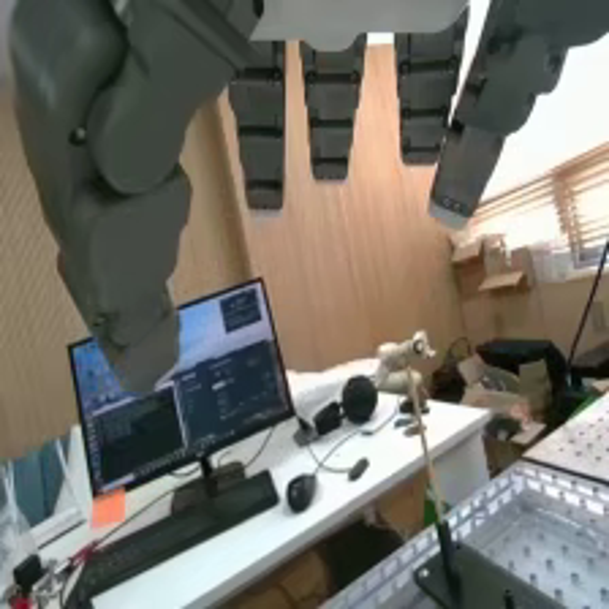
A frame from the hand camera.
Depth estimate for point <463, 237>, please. 11.2 feet
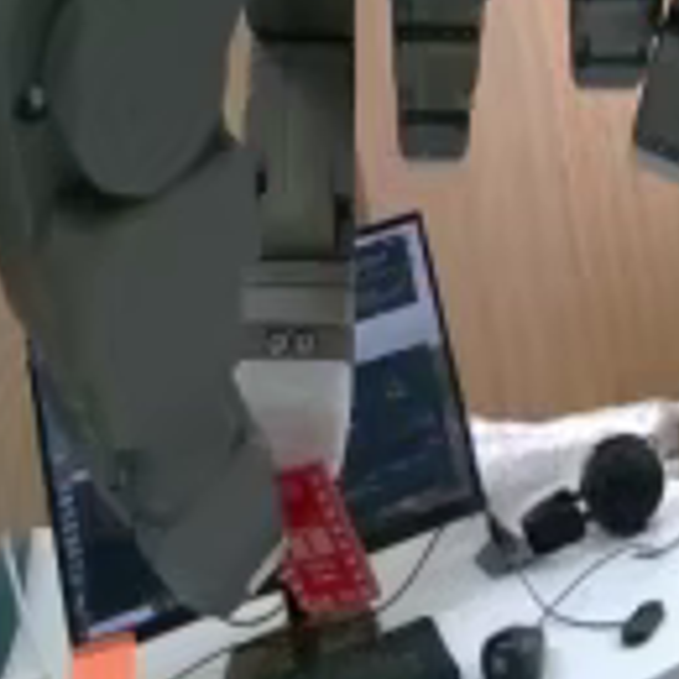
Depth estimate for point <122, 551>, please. 3.0 feet
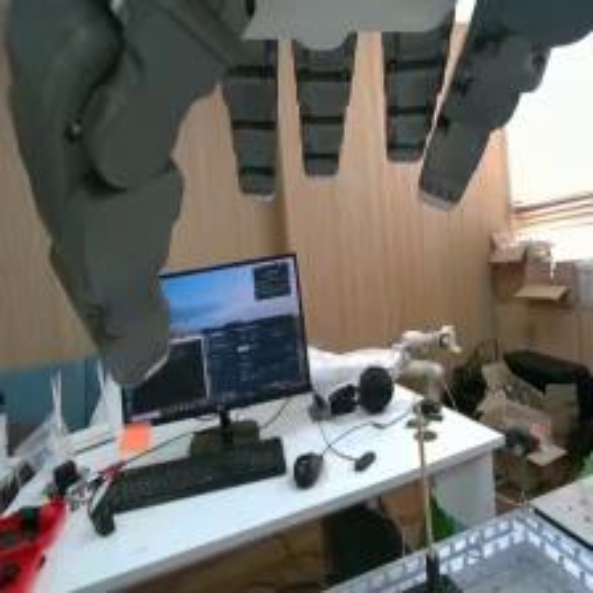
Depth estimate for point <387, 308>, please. 9.6 feet
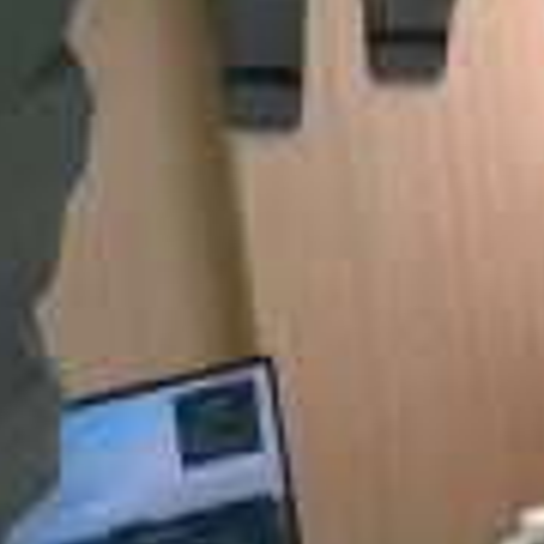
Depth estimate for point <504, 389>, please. 9.6 feet
